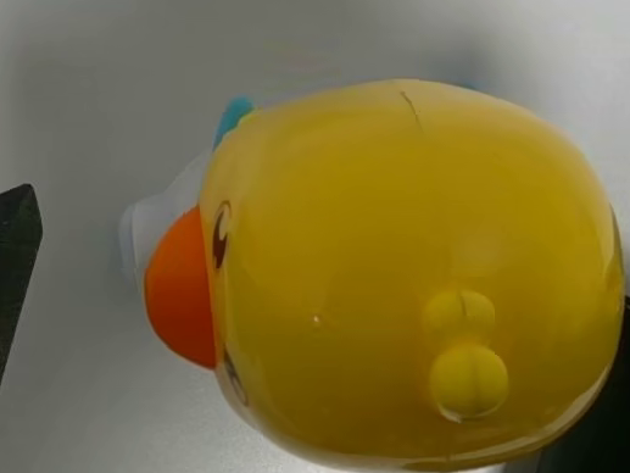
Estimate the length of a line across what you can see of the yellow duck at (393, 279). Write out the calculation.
Physical size ≈ 6.0 cm
Edge pixels: (149, 315), (620, 247)
Size in pixels = √((620 - 149)² + (315 - 247)²) = 476 px
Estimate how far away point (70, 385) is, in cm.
20.1
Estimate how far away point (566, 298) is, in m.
0.08
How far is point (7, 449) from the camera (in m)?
0.20
